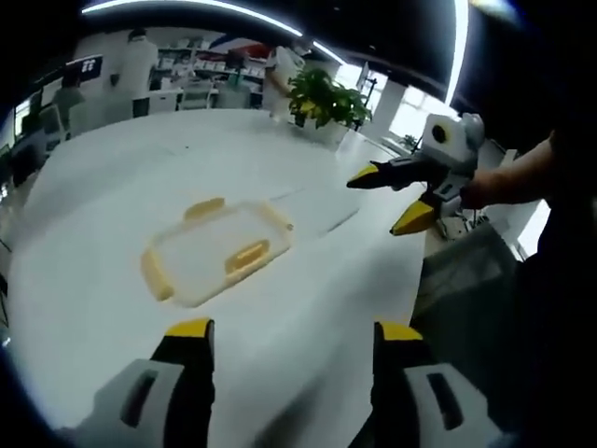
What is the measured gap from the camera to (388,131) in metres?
4.365

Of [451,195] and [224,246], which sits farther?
[224,246]

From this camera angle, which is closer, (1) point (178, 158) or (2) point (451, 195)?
(2) point (451, 195)

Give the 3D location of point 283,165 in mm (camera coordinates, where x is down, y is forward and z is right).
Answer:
(-164, 475, -32)

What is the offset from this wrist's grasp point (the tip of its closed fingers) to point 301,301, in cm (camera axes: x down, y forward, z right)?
(2.7, 8.6, 0.9)

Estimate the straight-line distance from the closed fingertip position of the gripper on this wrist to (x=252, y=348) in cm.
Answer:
7.4

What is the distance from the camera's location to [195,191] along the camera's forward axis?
0.974ft

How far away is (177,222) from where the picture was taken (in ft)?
0.777

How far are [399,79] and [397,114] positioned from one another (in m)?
1.174

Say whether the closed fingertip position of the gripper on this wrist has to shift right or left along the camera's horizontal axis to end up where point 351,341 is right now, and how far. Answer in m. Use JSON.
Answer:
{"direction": "right", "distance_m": 0.063}

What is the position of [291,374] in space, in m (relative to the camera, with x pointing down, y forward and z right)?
(0.130, 0.145, -0.004)

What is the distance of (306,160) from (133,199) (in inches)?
18.20

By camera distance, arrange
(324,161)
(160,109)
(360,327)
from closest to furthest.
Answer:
1. (360,327)
2. (324,161)
3. (160,109)

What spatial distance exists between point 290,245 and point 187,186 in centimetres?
20.9

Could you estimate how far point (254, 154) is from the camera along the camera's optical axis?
1.582 feet

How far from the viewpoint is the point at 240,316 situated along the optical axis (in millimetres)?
175

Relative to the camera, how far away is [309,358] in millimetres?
161

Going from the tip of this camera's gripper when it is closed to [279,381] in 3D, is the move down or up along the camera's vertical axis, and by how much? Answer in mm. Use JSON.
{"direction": "down", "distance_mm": 82}

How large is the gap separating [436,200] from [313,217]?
20.8cm

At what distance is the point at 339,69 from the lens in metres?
4.073

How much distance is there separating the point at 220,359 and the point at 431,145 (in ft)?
1.108

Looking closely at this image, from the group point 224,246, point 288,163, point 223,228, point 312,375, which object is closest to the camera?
point 312,375

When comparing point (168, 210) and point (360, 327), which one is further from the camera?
point (168, 210)

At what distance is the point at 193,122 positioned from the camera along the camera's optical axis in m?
0.603

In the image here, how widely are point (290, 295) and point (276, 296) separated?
0.016 m

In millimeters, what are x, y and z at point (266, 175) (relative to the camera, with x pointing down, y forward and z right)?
(-121, 409, -64)

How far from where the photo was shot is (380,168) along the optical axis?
23.1 centimetres
